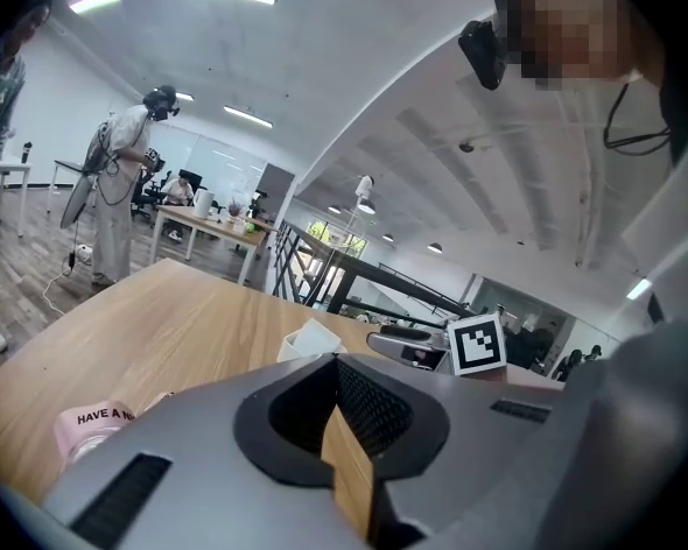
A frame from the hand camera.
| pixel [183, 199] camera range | 2.2 m. |
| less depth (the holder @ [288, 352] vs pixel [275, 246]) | The holder @ [288, 352]. |
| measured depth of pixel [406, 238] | 6.2 m. |
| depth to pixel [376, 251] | 6.7 m. |
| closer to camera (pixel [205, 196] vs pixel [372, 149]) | Pixel [205, 196]. |
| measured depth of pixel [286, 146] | 4.0 m. |
